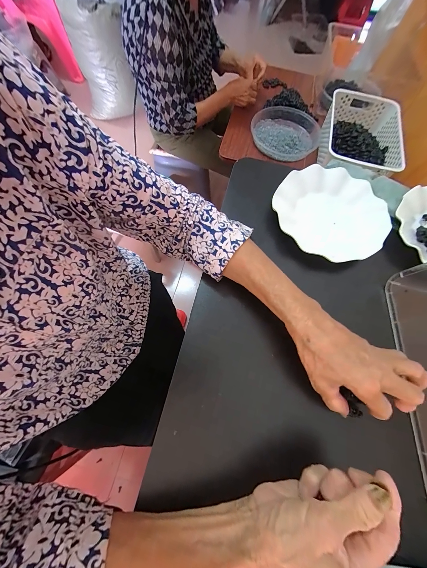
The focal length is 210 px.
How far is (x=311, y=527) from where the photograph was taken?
0.16 metres

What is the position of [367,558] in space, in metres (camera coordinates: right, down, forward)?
(0.120, 0.213, 0.163)

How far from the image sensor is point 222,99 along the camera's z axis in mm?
836

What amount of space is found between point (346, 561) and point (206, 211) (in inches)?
13.79

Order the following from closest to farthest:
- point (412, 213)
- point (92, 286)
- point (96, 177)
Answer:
point (96, 177) → point (92, 286) → point (412, 213)

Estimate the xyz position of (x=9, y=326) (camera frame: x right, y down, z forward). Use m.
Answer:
(-0.173, 0.036, 0.179)

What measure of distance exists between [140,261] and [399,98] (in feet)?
3.55

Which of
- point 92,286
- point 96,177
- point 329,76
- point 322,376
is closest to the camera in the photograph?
point 96,177

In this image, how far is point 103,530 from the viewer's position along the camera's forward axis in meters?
0.19

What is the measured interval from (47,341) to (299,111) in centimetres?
104.1

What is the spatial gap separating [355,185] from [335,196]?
0.04 m

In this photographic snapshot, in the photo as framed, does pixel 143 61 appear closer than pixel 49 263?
No

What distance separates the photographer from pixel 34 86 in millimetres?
150

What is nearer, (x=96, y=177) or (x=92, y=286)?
(x=96, y=177)

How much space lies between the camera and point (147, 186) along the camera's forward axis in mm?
232

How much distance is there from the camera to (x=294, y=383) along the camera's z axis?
0.32 meters

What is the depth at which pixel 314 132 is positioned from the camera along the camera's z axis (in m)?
0.77

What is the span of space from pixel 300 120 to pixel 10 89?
94.0 centimetres

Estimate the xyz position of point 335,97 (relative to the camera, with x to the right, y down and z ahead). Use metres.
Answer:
(0.401, -0.610, 0.690)

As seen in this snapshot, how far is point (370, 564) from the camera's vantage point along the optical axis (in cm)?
16.1

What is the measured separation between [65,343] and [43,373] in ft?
0.12

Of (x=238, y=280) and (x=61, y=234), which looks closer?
(x=61, y=234)

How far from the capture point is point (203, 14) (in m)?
0.75
